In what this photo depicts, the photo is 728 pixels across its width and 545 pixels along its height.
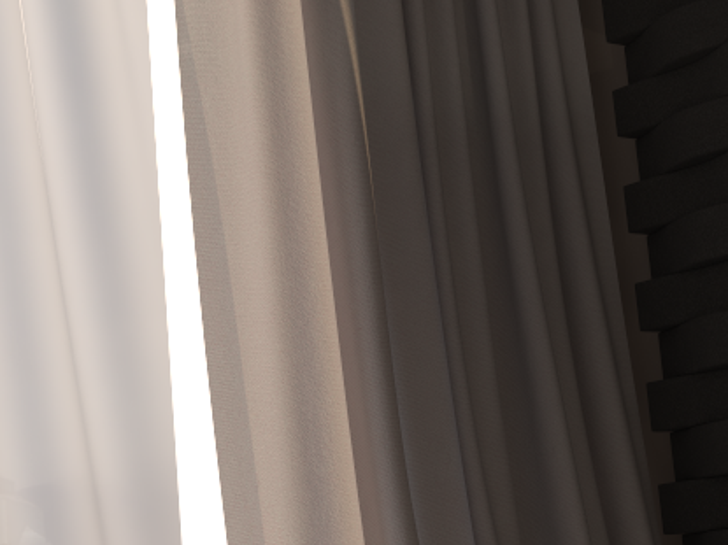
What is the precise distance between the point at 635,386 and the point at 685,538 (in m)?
0.35

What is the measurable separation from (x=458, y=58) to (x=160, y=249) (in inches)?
31.2

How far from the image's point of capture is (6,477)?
227 centimetres

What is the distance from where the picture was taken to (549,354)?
2838 mm

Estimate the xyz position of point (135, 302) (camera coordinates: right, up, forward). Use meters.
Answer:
(-0.36, -0.05, 2.44)

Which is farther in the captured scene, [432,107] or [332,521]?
[432,107]

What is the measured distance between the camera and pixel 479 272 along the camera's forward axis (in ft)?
9.41

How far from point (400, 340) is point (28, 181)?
73cm

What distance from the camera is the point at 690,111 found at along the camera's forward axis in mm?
2909

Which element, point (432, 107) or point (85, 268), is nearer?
point (85, 268)

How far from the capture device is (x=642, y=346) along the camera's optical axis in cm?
313

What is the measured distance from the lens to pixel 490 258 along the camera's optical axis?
117 inches

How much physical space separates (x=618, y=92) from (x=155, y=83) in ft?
3.28

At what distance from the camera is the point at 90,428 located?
2388mm

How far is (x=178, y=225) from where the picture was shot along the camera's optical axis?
2.55 metres

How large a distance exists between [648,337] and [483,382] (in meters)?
0.48

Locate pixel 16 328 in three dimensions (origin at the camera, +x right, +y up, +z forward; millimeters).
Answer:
(-509, -83, 2308)

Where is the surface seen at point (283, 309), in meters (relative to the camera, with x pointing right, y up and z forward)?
(-0.13, -0.06, 2.60)

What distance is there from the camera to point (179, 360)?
8.12 feet

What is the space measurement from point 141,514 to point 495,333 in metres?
0.85

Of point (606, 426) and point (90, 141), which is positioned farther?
point (606, 426)
